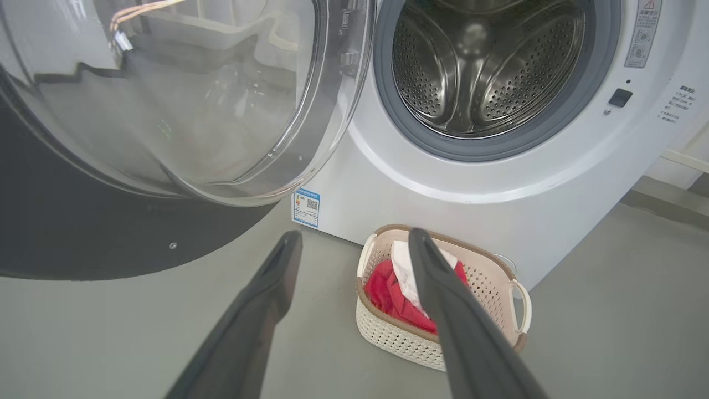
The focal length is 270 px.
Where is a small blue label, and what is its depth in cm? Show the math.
Location: (306, 200)
Opposite edges: (292, 206), (319, 209)
Apparent size = √((319 − 292)² + (209 − 206)²) = 27 px
Actual size ≈ 6.7 cm
Depth = focal length × actual size / apparent size = 270 × 6.7 / 27 = 67.0 cm
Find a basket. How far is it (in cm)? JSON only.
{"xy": [390, 334], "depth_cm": 42.4}
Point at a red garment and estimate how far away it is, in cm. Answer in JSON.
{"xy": [383, 288], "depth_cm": 50.5}
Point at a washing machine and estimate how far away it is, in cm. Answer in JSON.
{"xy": [513, 153], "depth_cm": 45.0}
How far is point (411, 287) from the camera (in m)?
0.46
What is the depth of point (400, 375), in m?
0.46
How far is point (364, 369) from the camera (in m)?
0.46
